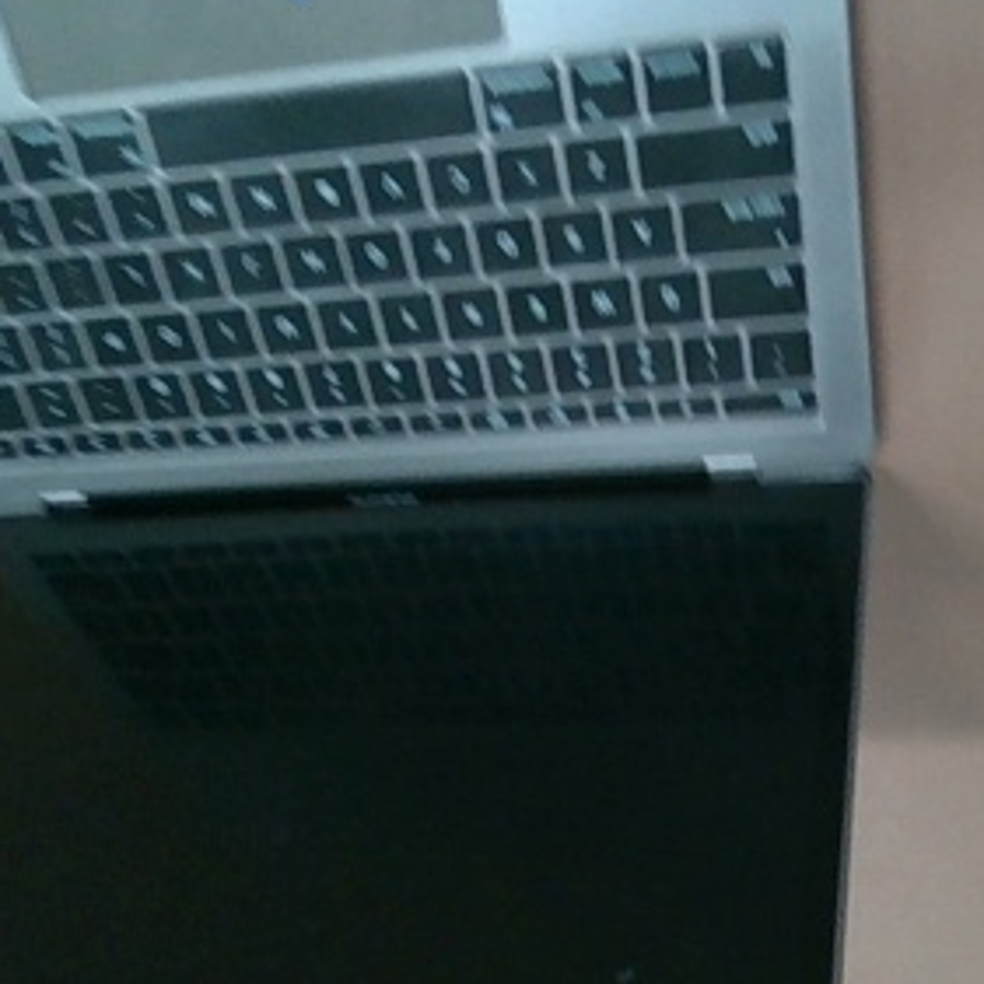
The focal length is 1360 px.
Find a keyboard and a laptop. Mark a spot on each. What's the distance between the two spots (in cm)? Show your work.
Keyboard: at (527, 243), depth ≈ 36.5 cm
Laptop: at (334, 187), depth ≈ 36.4 cm
Gap across the image ≈ 5.4 cm
Depth gap = 36.5 - 36.4 = 0.1 cm
Distance = √(gap across the image² + depth gap²) = √(5.4² + 0.1²) = 5.4 cm
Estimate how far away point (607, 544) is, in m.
0.385
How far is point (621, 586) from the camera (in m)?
0.369
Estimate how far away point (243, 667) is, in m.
0.365
